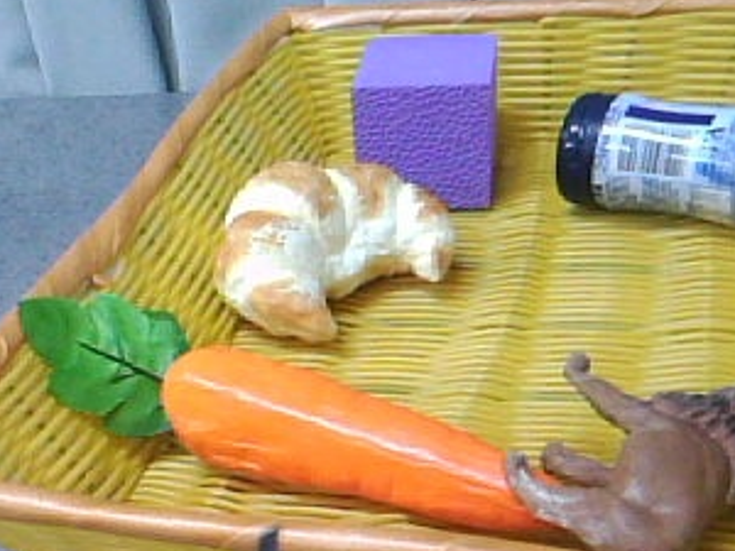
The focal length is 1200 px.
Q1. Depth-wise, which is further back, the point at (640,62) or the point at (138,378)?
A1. Depth comparison of the point at (640,62) and the point at (138,378): the farther is the point at (640,62).

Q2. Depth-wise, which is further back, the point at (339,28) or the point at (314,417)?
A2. Depth comparison of the point at (339,28) and the point at (314,417): the farther is the point at (339,28).

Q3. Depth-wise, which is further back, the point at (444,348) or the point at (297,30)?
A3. Depth comparison of the point at (444,348) and the point at (297,30): the farther is the point at (297,30).

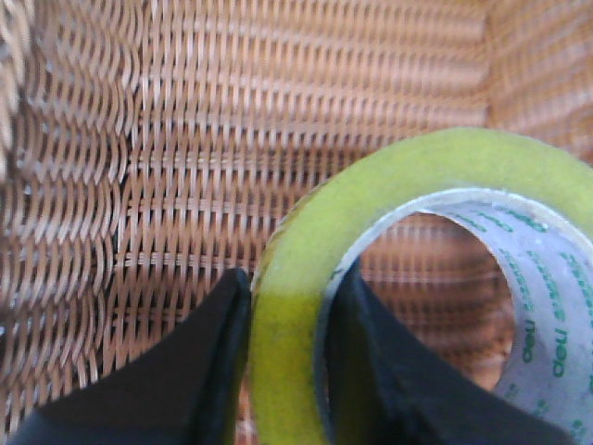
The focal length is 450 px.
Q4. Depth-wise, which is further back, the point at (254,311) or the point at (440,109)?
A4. Depth comparison of the point at (254,311) and the point at (440,109): the farther is the point at (440,109).

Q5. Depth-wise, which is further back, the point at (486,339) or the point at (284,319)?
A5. Depth comparison of the point at (486,339) and the point at (284,319): the farther is the point at (486,339).

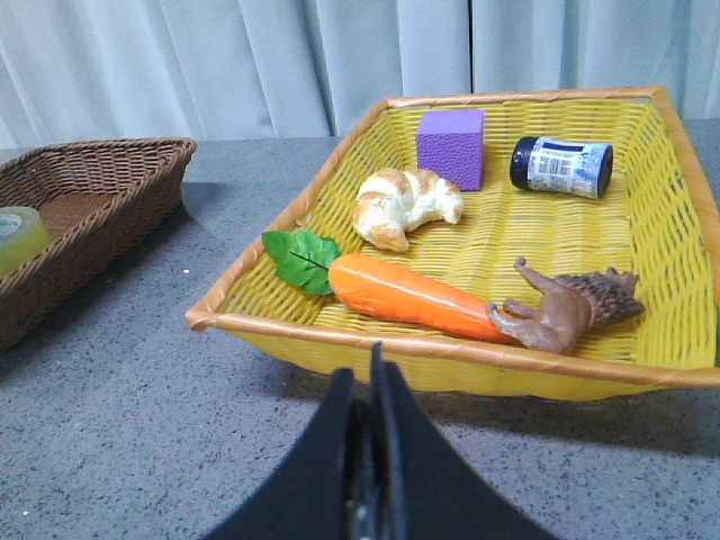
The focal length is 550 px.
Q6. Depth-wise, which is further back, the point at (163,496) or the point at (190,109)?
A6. Depth comparison of the point at (163,496) and the point at (190,109): the farther is the point at (190,109).

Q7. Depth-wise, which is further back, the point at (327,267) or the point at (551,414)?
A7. Depth comparison of the point at (327,267) and the point at (551,414): the farther is the point at (327,267).

